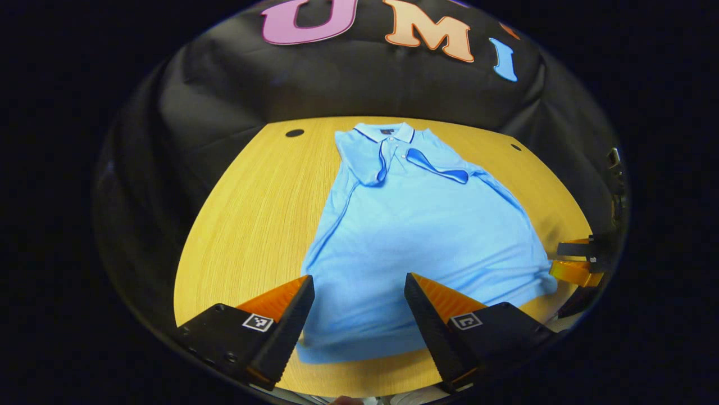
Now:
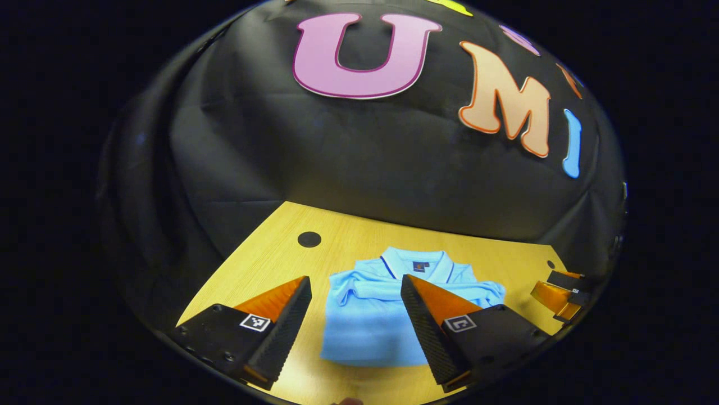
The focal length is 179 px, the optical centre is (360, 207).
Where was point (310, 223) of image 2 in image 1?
[291, 127]
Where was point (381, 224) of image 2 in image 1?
[349, 119]
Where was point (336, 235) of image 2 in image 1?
[316, 129]
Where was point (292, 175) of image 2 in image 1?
[272, 101]
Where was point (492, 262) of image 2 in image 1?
[449, 133]
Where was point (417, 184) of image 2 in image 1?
[368, 85]
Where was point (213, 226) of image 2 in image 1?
[209, 172]
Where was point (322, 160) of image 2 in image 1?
[293, 83]
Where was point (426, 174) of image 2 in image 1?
[373, 77]
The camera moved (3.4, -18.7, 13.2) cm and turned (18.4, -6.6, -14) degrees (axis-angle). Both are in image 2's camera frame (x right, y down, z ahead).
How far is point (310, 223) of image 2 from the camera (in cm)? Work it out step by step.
Match in image 1: (291, 127)
Lens distortion: too large to triangulate
Depth ≈ 44.1 cm
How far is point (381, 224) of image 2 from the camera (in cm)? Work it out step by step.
Match in image 1: (349, 119)
Lens distortion: too large to triangulate
Depth ≈ 46.7 cm
